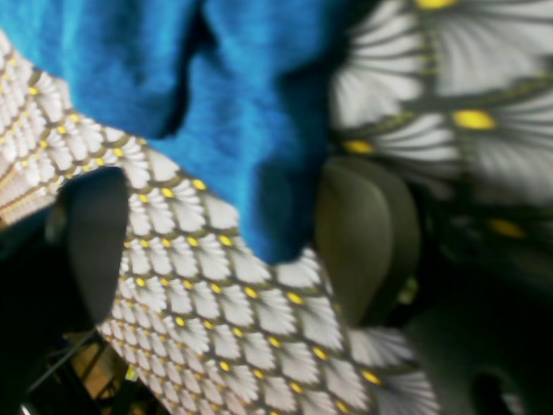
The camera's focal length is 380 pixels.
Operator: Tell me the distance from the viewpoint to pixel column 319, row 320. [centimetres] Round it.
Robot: 16cm
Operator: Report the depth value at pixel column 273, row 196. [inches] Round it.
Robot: 5in
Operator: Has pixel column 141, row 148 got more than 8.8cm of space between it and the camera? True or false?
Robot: true
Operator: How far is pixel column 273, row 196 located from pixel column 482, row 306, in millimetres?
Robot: 69mm
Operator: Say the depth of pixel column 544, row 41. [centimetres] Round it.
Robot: 8cm
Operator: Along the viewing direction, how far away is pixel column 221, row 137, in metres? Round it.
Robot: 0.14m
